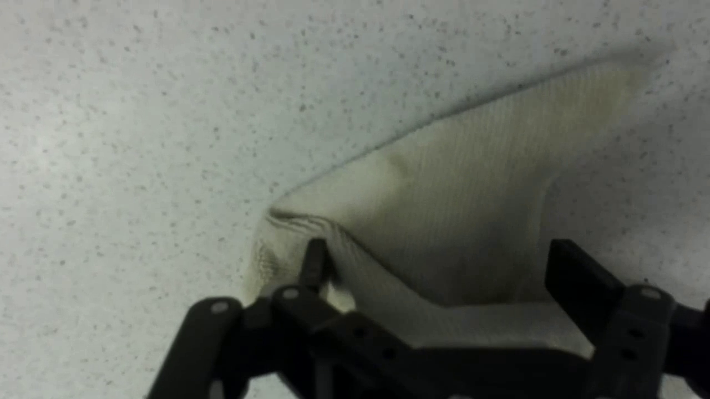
Is it the spot at (66, 257) or the spot at (204, 36) that's closer to the camera?
Answer: the spot at (204, 36)
At what distance from the camera does the spot at (670, 38) appear?
Answer: 150 millimetres
How long would a straight line from the spot at (48, 162) to the spot at (670, 38) be?
Answer: 240 millimetres
Say the depth of the spot at (492, 144).
Answer: 152 millimetres
distance from camera to the spot at (48, 162)?
Answer: 158 millimetres
I need the actual distance from the spot at (66, 257) to the spot at (207, 195), not the on-screen one.
Answer: 68 millimetres
